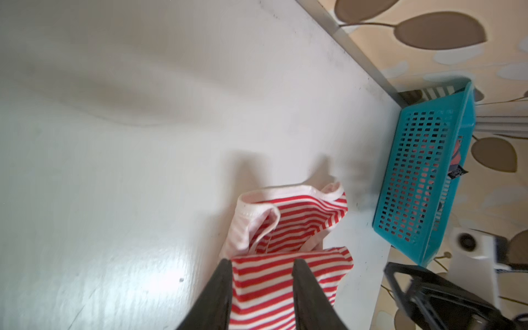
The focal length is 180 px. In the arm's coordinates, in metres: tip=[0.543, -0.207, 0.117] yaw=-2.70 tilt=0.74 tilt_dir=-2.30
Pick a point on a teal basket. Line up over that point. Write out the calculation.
Teal basket: at (420, 171)
Spot straight below the gripper: (194, 209)
Error right in the picture ~ 0.417 m
Error up in the picture ~ -0.015 m (measured in the arm's xy plane; from this camera angle, the point appears above the landing spot)
Picture right, in the arm's axes = (cos(yaw), sin(yaw)) = (cos(-2.70), sin(-2.70)) = (-0.904, -0.427)
Picture up, in the arm's axes = (-sin(yaw), cos(yaw)) = (0.427, -0.904)
Move = error right * picture right + error up * picture up = 0.417 * (-0.904, -0.427) + (-0.015) * (0.427, -0.904) = (-0.383, -0.164) m
Target = tip + move = (0.543, -0.207) + (-0.383, -0.164) = (0.160, -0.371) m
Distance to move = sqrt((-0.383)**2 + (-0.164)**2) = 0.417 m
Lined up to begin with (within 0.02 m)? 0.417 >= 0.02, so no
